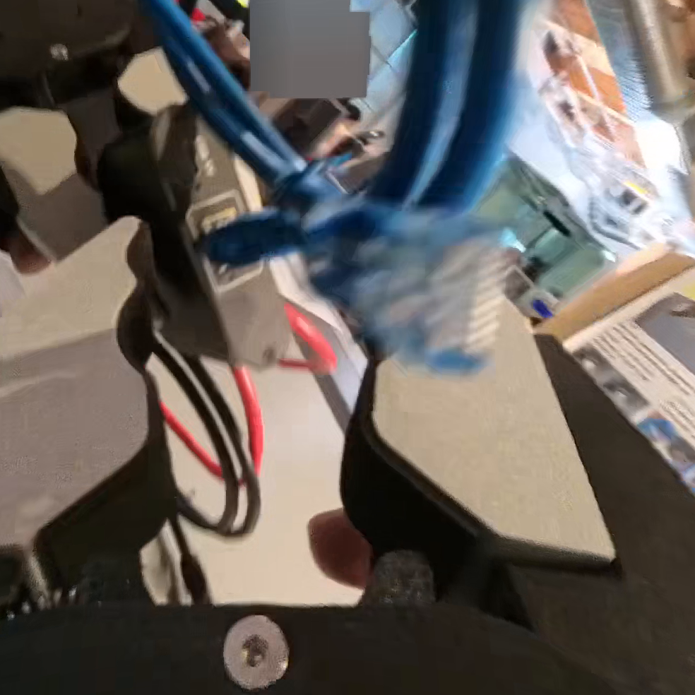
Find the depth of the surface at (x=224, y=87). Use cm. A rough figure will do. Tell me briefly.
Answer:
About 12 centimeters.
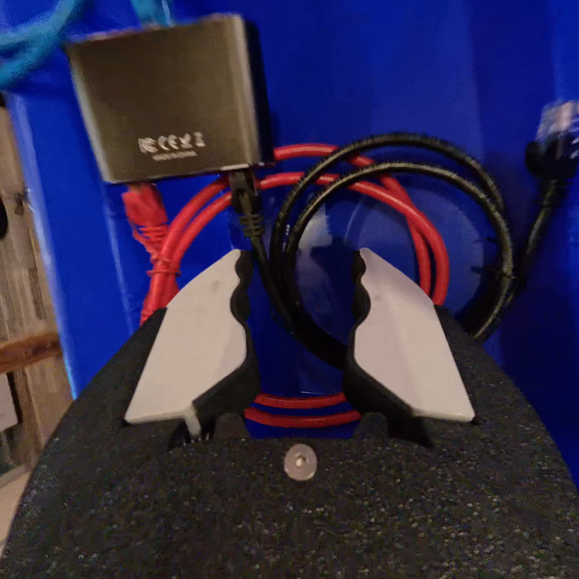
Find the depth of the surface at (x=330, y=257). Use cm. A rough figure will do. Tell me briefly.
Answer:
About 16 centimeters.
